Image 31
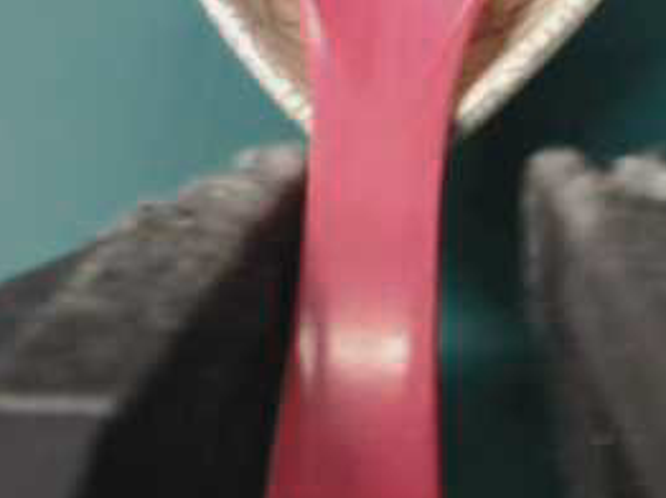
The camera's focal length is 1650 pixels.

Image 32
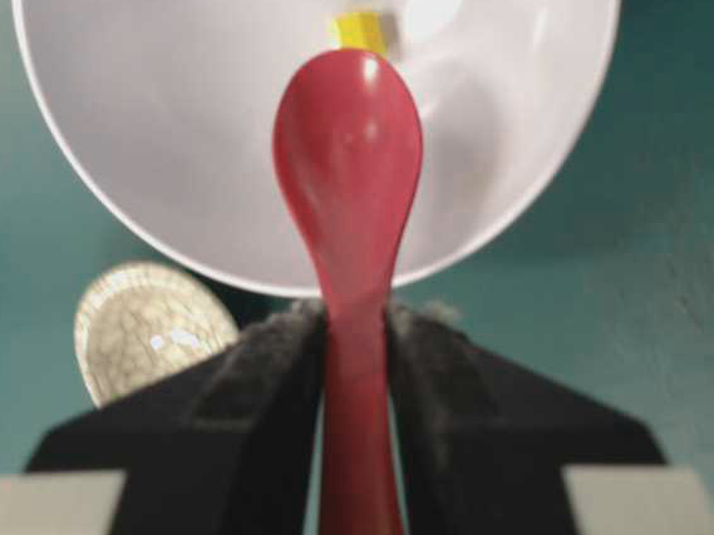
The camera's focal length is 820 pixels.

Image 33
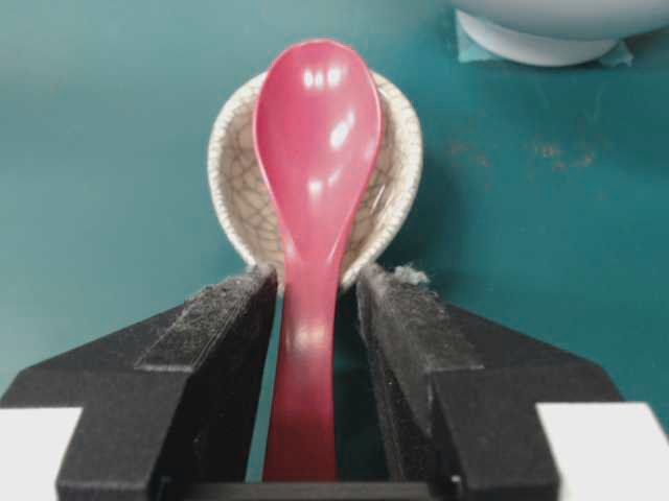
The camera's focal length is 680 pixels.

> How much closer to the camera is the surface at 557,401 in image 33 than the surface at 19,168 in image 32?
0.208 m
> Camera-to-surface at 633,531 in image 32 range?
0.073 m
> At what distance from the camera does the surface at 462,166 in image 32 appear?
0.232 m
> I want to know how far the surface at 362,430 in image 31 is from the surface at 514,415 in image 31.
0.025 m
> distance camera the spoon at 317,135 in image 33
0.200 m
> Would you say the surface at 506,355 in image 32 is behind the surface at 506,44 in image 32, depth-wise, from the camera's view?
yep
